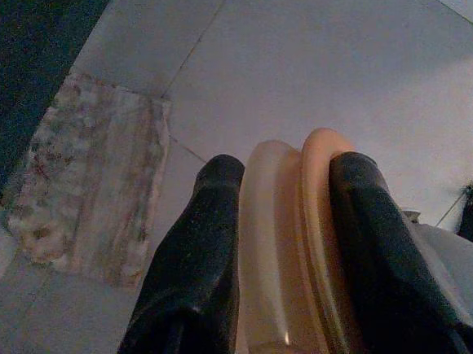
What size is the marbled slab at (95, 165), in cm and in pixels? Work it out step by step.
Real size ~ 41.2 cm
Edge pixels: (67, 271), (117, 88)
Size in pixels = sqrt((117 - 67)**2 + (271 - 88)**2) = 190 px
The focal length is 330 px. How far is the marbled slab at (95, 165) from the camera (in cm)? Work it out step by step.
Depth = focal length * real size / size in pixels = 330 * 41.2 / 190 = 71.6 cm
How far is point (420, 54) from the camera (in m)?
0.618
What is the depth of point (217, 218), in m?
0.067
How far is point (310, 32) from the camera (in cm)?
63.4
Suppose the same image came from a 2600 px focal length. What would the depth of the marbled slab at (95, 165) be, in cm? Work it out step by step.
Depth = focal length * real size / size in pixels = 2600 * 41.2 / 190 = 563.8 cm
